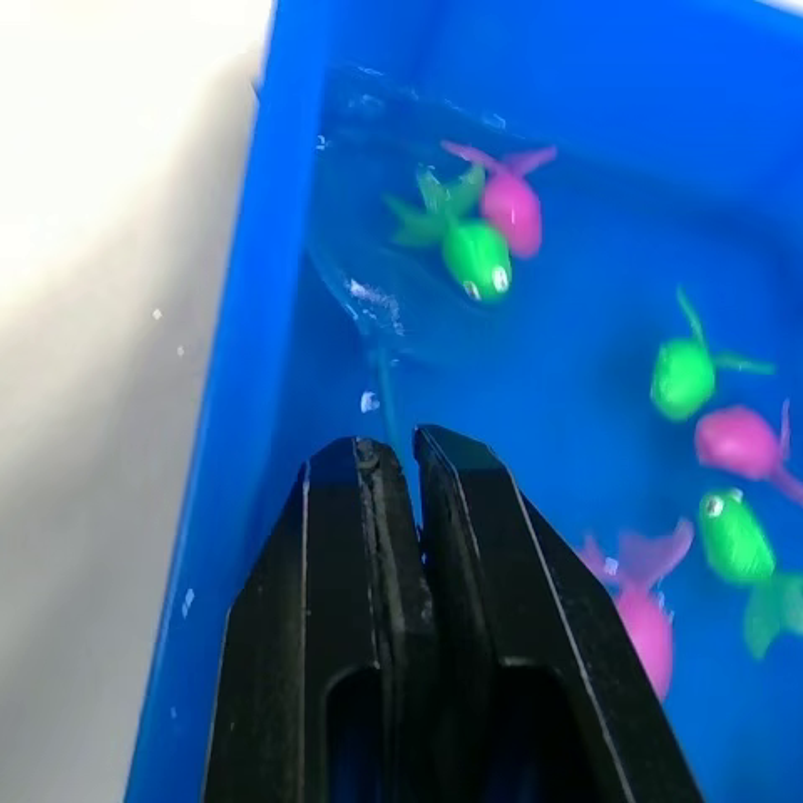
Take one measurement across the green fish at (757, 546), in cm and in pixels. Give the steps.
Actual size ≈ 3.8 cm
Edges: (732, 491), (798, 634)
Size in the image = √((798 − 732)² + (634 − 491)²) = 157 px
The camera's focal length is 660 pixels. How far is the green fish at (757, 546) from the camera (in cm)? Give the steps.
Distance from the camera = focal length × actual size / size in the image = 660 × 3.8 / 157 = 16.0 cm
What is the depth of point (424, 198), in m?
0.17
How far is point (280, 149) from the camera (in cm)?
10.5
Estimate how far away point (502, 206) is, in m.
0.17
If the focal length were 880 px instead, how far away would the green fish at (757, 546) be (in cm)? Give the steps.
Distance from the camera = focal length × actual size / size in the image = 880 × 3.8 / 157 = 21.3 cm
